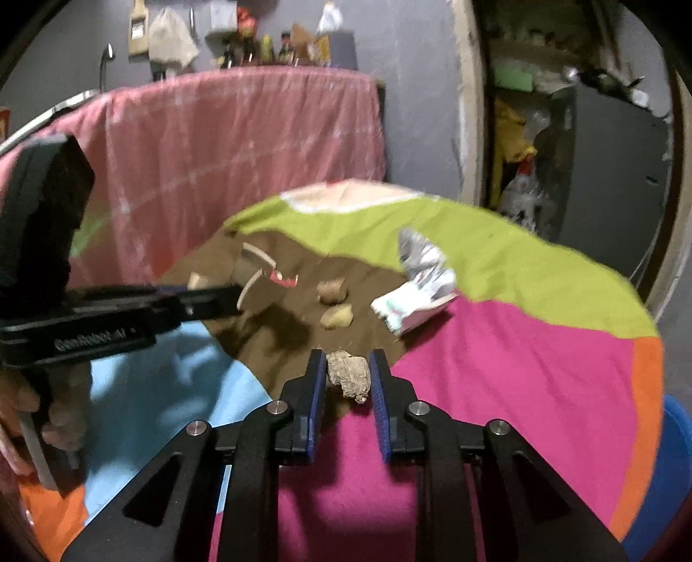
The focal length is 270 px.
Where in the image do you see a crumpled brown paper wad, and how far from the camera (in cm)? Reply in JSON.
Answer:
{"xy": [349, 375], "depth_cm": 11.2}

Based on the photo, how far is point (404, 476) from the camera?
0.094 meters

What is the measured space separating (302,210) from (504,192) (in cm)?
143.1

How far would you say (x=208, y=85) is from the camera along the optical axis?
0.240 meters

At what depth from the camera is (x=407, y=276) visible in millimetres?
214

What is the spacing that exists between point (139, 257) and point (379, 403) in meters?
0.315

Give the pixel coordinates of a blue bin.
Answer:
[671,467]

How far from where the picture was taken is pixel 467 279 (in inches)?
8.02

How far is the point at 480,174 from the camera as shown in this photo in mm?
603

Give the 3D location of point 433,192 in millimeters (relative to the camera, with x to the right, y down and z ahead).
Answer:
(250, -269, 680)

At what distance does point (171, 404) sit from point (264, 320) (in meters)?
0.091

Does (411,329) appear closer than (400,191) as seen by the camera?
Yes

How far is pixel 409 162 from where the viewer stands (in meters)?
0.663

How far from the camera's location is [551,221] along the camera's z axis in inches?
36.09

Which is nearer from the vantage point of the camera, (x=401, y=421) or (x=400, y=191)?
(x=401, y=421)

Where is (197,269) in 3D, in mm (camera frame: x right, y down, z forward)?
(-152, -20, 248)

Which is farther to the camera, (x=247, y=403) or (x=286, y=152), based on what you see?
(x=286, y=152)

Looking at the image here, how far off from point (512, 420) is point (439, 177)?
0.677 meters

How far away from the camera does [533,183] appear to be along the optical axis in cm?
112.2

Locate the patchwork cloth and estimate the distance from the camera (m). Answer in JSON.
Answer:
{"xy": [519, 368], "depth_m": 0.126}
